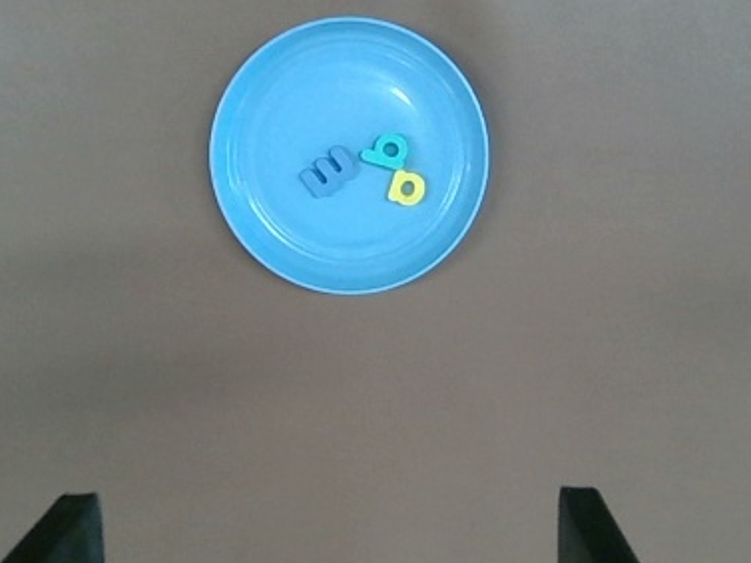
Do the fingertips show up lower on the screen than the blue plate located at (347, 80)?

Yes.

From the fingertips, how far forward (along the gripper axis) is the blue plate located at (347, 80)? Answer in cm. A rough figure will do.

The forward offset of the blue plate located at (347, 80) from the gripper's fingertips along the gripper's axis is 41 cm.

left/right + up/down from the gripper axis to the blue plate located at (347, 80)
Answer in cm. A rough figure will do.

The sideways and vertical offset from the gripper's axis to the blue plate located at (347, 80) is 2 cm left and 12 cm up.

